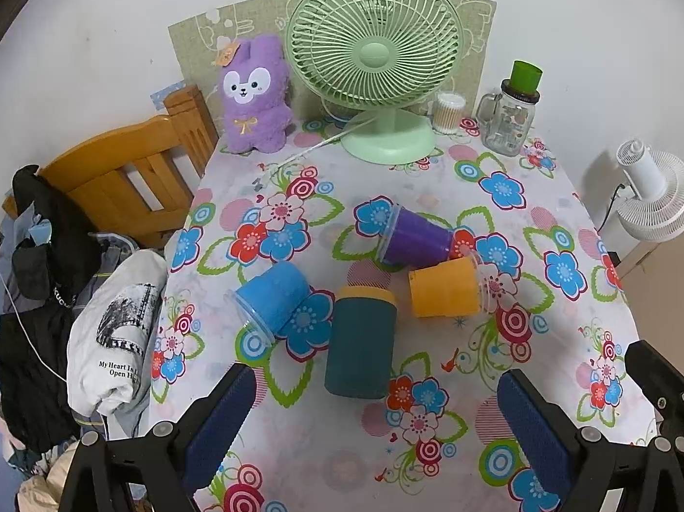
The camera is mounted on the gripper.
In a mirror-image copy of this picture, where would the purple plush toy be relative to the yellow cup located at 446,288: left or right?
Right.
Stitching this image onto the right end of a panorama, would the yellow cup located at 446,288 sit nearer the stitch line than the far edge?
No.
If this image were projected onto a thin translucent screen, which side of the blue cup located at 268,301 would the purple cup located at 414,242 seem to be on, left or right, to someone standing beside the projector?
Right.
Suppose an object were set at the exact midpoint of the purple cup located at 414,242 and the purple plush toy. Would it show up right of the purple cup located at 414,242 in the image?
No.
